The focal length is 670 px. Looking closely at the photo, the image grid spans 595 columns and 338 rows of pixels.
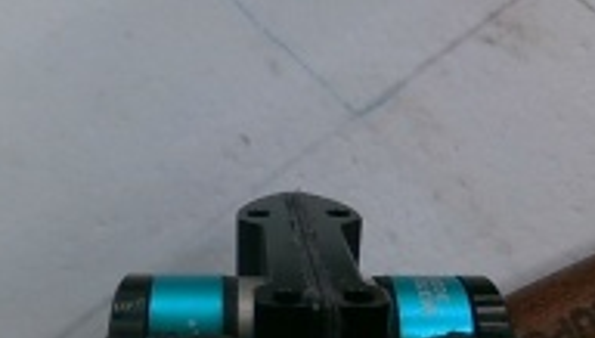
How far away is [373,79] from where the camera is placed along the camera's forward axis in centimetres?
14.2

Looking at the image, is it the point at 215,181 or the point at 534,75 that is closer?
the point at 215,181

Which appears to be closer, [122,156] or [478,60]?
[122,156]

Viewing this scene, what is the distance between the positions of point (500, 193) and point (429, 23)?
41mm

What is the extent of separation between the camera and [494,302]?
0.08 meters

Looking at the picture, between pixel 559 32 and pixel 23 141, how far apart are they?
116mm

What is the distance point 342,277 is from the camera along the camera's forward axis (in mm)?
81

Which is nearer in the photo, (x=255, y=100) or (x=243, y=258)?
(x=243, y=258)

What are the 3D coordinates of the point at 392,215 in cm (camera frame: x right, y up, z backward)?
(1.7, -0.9, -12.7)

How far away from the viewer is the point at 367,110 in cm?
13.8

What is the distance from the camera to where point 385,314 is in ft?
0.25

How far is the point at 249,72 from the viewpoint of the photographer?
0.14 metres

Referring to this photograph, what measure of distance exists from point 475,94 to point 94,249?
0.272 feet

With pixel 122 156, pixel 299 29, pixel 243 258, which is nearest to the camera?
pixel 243 258

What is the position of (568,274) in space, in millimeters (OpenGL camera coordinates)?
(45, -18, -116)

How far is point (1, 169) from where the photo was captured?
118mm

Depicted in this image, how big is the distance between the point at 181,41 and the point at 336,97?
3.4cm

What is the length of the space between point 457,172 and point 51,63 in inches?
3.25

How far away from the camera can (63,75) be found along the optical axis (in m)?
0.13

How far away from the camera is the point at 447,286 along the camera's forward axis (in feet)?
0.28

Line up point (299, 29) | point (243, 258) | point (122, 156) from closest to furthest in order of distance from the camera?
point (243, 258), point (122, 156), point (299, 29)

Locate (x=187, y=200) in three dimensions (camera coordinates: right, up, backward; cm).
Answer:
(-2.0, -0.6, -12.2)
